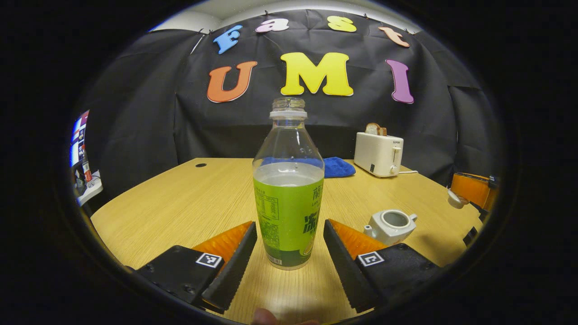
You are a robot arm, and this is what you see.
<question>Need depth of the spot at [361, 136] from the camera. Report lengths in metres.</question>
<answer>0.522 m.</answer>
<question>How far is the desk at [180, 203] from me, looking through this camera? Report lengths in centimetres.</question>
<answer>26.1 cm.</answer>
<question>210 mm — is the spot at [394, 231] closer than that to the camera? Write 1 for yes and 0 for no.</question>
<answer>1</answer>
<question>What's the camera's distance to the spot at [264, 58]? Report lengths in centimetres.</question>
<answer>55.1 cm.</answer>
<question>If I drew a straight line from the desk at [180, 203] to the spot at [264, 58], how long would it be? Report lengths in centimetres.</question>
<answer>81.4 cm.</answer>
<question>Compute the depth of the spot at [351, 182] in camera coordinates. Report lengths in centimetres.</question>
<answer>40.6 cm.</answer>
